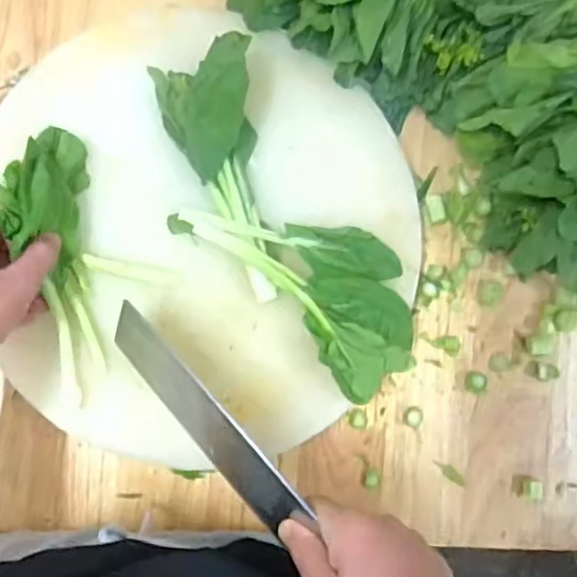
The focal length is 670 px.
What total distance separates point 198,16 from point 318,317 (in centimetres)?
26.7

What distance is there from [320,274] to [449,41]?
8.98 inches

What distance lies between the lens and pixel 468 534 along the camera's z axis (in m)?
0.62

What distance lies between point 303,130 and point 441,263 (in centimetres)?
17.7

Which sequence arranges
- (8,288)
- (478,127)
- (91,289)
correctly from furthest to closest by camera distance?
(478,127)
(91,289)
(8,288)

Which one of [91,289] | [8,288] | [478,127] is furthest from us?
[478,127]

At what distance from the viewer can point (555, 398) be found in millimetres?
639

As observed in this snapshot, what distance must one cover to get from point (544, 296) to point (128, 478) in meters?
0.41

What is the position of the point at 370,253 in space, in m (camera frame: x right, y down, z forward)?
(0.067, -0.029, 0.555)

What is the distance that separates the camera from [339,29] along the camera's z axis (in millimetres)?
519

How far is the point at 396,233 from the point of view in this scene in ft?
1.88

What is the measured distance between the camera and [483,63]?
1.925ft

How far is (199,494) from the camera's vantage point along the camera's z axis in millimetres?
568

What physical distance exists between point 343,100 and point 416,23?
0.09 m

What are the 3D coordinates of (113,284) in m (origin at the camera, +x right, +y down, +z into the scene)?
(-0.138, -0.003, 0.518)

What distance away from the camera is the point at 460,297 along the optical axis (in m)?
0.63

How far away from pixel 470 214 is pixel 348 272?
15.1 centimetres

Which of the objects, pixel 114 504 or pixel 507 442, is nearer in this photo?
pixel 114 504

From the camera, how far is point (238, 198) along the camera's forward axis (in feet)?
1.76

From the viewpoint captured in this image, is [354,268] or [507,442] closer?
[354,268]

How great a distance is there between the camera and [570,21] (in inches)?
24.08

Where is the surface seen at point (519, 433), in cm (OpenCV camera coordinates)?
(21.2, 13.4, 63.0)

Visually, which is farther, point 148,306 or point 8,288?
point 148,306
